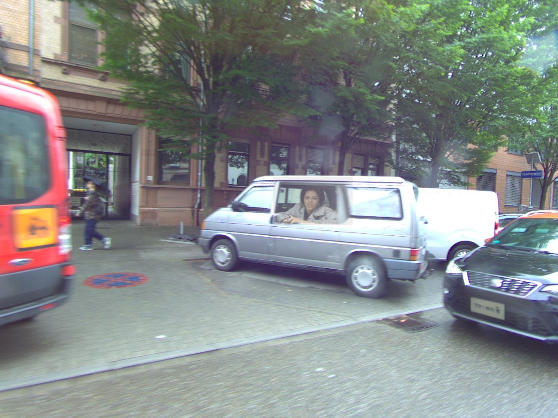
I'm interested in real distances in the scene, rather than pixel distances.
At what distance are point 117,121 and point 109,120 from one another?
11.3 inches

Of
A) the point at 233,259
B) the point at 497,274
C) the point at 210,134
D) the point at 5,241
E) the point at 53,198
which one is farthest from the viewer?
the point at 210,134

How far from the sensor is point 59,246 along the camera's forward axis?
3.44 meters

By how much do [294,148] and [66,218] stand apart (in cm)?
1308

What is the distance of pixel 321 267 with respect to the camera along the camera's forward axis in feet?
19.9

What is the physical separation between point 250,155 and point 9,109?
39.3ft

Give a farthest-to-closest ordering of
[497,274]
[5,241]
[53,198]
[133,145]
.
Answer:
1. [133,145]
2. [497,274]
3. [53,198]
4. [5,241]

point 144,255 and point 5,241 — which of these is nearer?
point 5,241

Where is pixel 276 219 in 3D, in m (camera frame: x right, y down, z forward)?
(-0.05, 0.18, 6.40)

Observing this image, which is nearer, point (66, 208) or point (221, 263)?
point (66, 208)

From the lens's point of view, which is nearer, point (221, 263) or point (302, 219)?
point (302, 219)

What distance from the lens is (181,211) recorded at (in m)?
13.5

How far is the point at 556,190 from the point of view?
3013 cm

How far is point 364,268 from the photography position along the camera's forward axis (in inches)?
224

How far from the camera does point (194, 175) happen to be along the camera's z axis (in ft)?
45.2

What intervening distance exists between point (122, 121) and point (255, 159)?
535 centimetres

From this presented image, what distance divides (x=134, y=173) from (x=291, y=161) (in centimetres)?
676

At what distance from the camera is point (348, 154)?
17.7 m

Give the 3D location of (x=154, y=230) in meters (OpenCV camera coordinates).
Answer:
(-4.15, 0.69, 11.46)

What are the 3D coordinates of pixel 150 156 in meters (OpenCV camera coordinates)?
(-4.83, -1.88, 12.88)

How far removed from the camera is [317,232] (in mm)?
6020

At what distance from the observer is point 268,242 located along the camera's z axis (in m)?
6.47

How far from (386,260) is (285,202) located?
221cm
